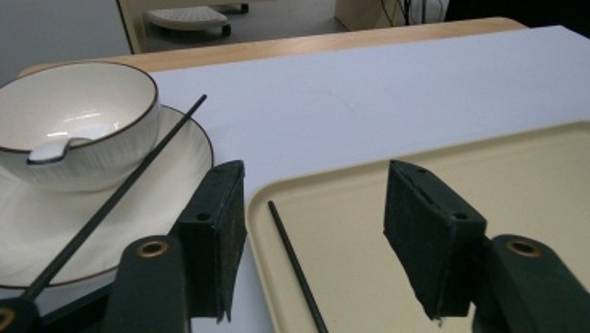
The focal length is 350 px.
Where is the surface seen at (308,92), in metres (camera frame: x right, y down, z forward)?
(0.015, -0.084, 0.392)

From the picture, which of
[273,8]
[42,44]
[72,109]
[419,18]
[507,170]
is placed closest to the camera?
[72,109]

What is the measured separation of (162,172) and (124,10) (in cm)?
119.6

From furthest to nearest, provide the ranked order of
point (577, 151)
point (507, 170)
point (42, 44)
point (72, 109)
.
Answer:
point (42, 44) > point (577, 151) > point (507, 170) > point (72, 109)

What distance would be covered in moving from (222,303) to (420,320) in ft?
0.58

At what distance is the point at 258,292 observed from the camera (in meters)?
0.22

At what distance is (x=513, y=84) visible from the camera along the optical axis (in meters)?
0.43

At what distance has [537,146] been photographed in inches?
13.40

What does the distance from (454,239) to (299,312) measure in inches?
6.35

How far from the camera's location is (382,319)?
21.0 centimetres

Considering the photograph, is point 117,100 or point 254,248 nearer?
point 254,248

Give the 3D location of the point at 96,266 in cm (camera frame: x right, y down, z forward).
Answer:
(-12.6, 6.4, 21.5)

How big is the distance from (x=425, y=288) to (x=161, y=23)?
191.1cm

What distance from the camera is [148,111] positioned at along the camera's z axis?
0.765 feet

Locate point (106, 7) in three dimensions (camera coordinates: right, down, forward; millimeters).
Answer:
(-658, -557, 1183)

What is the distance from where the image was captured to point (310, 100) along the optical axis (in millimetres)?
381

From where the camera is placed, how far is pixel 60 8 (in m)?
1.13

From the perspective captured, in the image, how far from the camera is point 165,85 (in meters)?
0.39

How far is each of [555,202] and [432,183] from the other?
0.27 meters

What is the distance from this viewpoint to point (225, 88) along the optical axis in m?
0.39

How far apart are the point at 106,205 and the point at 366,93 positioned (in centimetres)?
28.9

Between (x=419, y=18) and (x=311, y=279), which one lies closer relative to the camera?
(x=311, y=279)
